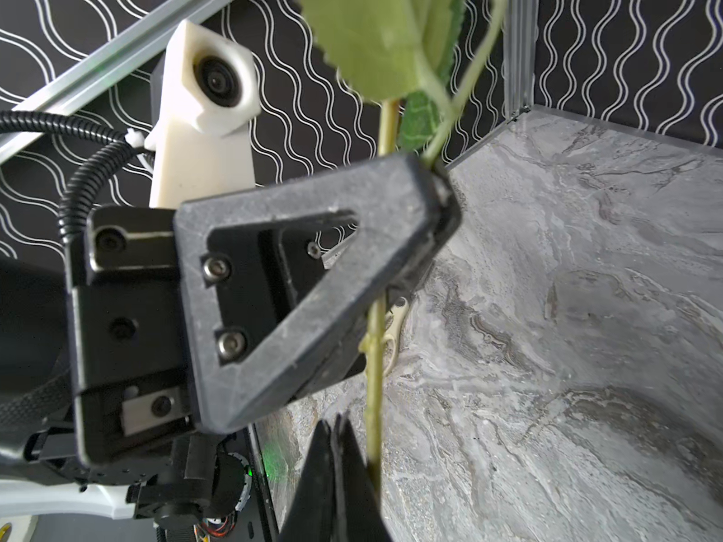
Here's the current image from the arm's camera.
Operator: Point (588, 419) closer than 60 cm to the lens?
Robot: Yes
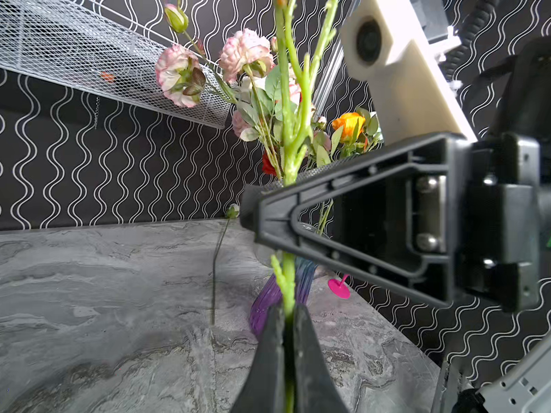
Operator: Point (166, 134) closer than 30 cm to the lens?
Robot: No
